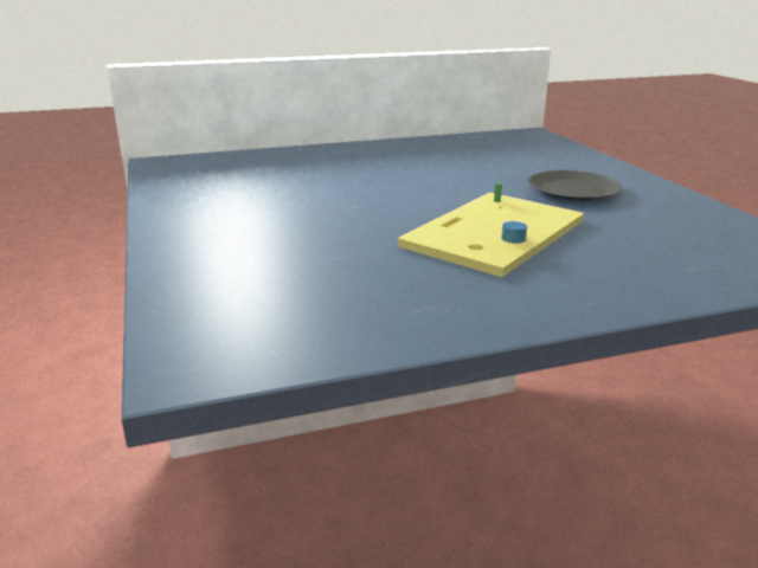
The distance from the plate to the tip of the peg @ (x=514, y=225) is 1.7 cm.
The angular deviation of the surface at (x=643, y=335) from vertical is 0 deg.
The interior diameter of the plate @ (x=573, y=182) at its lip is 12.5 cm.
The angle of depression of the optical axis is 26 deg.
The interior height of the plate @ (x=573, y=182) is 0.9 cm.
